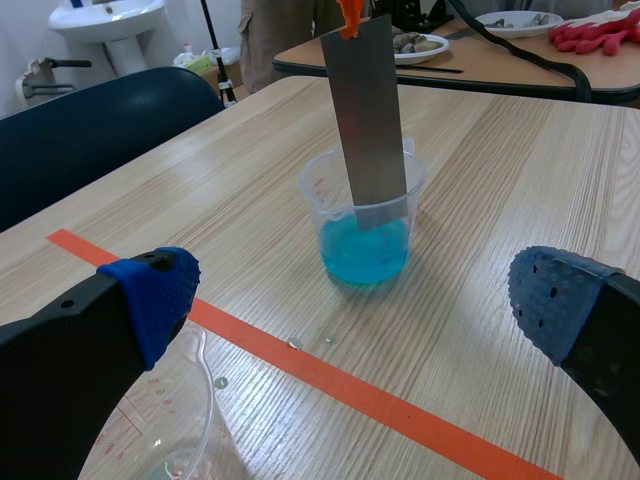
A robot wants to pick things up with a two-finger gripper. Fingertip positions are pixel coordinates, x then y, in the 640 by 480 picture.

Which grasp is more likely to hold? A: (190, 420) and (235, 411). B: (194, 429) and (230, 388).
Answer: A

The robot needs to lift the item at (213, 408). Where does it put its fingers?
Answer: [[178, 411], [247, 402]]

